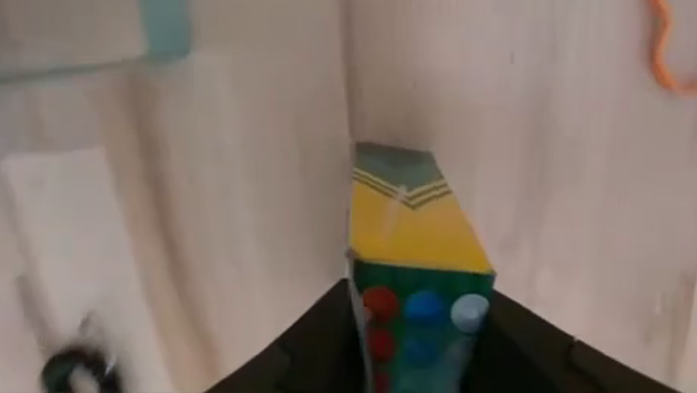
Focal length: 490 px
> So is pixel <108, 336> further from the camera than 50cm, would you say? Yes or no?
No
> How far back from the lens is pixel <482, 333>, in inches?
I'd estimate 3.3in.
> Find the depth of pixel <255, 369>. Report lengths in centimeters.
Close to 6.7cm.
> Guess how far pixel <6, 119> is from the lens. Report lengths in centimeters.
Its depth is about 18.7cm.
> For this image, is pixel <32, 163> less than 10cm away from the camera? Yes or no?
No
